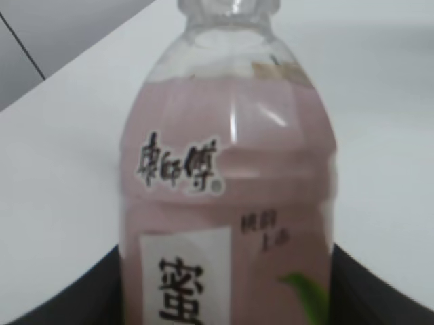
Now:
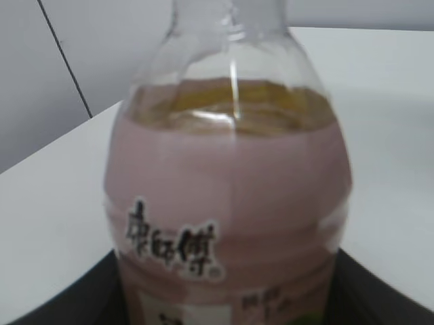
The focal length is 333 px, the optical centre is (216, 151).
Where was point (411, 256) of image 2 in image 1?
[379, 180]
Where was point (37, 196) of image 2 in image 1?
out of view
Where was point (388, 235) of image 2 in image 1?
[357, 163]
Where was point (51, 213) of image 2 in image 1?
[15, 180]
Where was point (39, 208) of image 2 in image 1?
[3, 176]
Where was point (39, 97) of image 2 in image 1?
out of view
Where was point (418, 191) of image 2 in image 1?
[385, 117]
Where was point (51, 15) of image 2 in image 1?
out of view
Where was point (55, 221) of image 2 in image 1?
[21, 187]
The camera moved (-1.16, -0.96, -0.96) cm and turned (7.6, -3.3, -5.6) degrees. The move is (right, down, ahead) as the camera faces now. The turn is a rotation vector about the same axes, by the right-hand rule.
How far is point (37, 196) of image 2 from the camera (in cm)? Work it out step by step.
In image 1: out of view, so can't triangulate
Estimated depth ≈ 36.6 cm
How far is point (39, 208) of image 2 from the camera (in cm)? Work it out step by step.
In image 1: (3, 176)
Lens distortion: small
Corrected for the turn = (3, 176) rotated by (-7.6, 3.3, 5.6) degrees = (23, 200)
Shift in x = 23 - 39 = -16 px
Pixels from centre = 23 - 216 = -193 px
Depth = (focal length × move right - pixels from centre × move ahead) / shift = (333 × (-1.16) - (-193) × (-0.96)) / (-16) = (-386.28 - 185.28) / (-16) = -571.56 / (-16) = 35.7 cm
